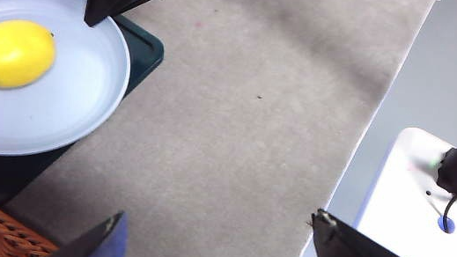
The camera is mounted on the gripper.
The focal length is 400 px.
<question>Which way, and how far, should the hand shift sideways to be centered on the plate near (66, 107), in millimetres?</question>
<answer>left by 165 mm</answer>
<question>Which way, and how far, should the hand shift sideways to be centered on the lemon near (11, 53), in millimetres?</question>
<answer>left by 204 mm</answer>
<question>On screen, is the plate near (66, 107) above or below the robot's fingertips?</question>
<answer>above</answer>
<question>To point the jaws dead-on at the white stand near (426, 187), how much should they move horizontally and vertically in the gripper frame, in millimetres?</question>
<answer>right by 230 mm and down by 132 mm</answer>
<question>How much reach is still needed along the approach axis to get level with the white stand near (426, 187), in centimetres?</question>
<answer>around 29.0 cm</answer>
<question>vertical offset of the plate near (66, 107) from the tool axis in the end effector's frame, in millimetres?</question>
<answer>down by 42 mm</answer>
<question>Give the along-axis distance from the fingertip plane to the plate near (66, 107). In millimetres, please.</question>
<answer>around 298 mm</answer>
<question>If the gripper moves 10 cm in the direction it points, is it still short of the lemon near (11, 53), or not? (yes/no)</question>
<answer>yes</answer>
